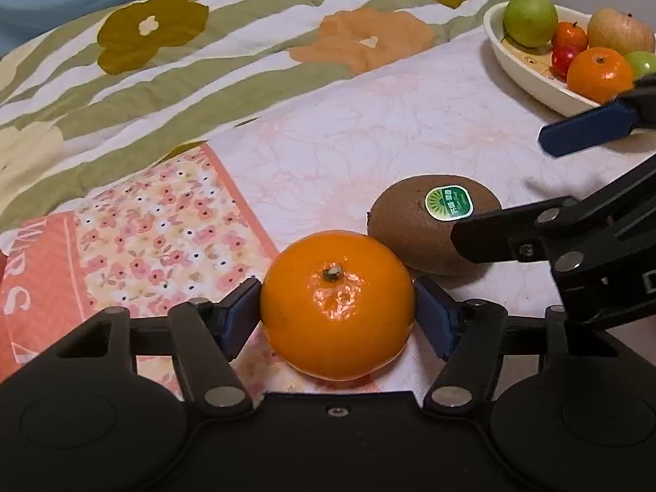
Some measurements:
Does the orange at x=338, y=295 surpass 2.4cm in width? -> yes
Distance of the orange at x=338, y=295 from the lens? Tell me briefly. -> The orange at x=338, y=295 sits about 13cm away.
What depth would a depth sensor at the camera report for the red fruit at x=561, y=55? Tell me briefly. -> It's about 27cm away.
